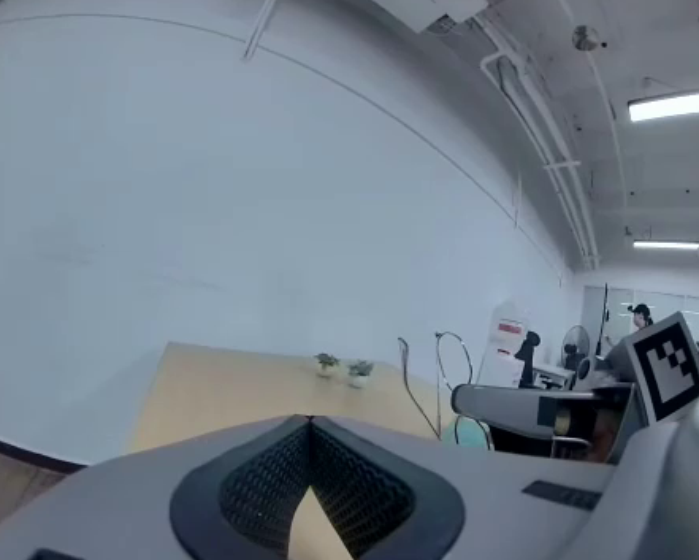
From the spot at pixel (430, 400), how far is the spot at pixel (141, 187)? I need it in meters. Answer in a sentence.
The spot at pixel (430, 400) and the spot at pixel (141, 187) are 1.270 m apart.
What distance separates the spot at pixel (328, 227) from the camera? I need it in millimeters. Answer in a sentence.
From the viewpoint of this photo, the spot at pixel (328, 227) is 1083 mm away.
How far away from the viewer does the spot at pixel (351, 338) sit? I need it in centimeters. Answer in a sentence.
The camera is separated from the spot at pixel (351, 338) by 116.5 cm.
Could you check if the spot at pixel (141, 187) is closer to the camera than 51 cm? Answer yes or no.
No
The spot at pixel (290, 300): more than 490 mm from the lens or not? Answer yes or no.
Yes
